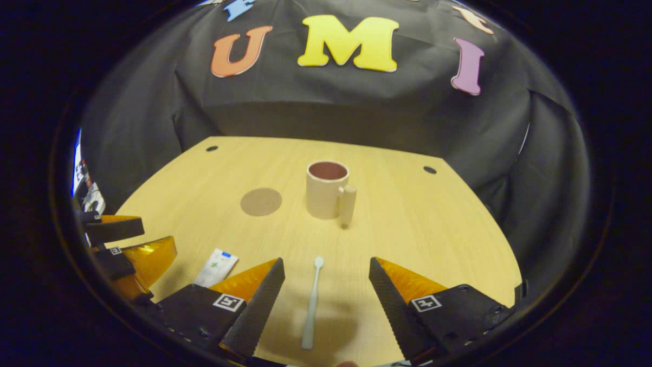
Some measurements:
1. the point at (450, 133) vs the point at (374, 72), which is further away
Tell me briefly.
The point at (450, 133) is the farther one.
2. the point at (378, 205) vs the point at (312, 283), which is further away
Tell me briefly.
The point at (378, 205) is the farther one.
3. the point at (426, 93) vs the point at (428, 139), which is further away
Tell me briefly.
The point at (428, 139) is the farther one.
4. The point at (316, 143) is how far from the camera? Tell me briefly.
Maybe 0.666 m.
5. So how far is the point at (428, 139) from the point at (378, 205)? Tell me briefly.
~0.452 m
